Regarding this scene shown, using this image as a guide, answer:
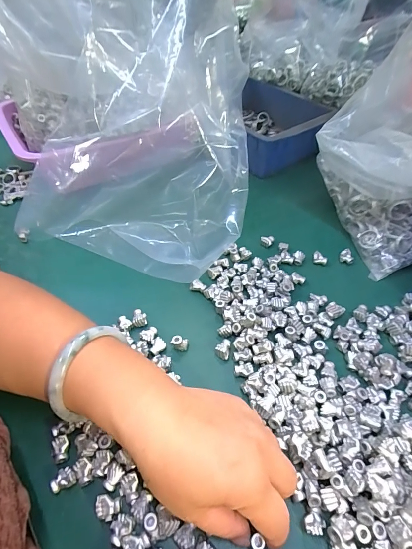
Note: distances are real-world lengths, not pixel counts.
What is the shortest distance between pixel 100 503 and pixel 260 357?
0.551ft

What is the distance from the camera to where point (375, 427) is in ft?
0.809

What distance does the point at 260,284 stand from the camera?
359mm

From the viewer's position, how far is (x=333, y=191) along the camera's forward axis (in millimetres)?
439

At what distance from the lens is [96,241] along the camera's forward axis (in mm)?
406

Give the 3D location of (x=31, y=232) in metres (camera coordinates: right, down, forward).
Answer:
(-0.232, -0.056, 0.418)

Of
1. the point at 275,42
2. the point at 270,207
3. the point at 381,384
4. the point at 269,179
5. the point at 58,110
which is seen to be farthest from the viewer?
the point at 275,42

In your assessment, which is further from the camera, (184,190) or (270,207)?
(270,207)

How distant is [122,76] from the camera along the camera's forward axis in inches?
14.01

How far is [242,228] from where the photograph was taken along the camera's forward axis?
1.395ft

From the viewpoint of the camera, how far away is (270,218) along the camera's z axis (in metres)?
0.450

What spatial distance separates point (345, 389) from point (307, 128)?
1.305 ft

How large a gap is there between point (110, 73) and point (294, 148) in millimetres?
298

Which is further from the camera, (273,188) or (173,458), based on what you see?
(273,188)

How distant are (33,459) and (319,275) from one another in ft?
1.118

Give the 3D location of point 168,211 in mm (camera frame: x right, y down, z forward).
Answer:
(-52, -86, 426)

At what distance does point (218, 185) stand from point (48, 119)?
0.753 feet

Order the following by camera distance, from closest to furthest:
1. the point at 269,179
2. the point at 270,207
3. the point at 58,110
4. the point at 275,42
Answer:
the point at 58,110 < the point at 270,207 < the point at 269,179 < the point at 275,42

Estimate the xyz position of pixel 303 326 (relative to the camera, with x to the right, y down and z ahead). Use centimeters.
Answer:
(9.8, 5.3, 31.7)

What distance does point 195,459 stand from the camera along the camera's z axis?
0.570 ft

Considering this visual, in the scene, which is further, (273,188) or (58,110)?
(273,188)

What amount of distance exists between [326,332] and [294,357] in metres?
0.049

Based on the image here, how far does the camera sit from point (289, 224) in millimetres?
447
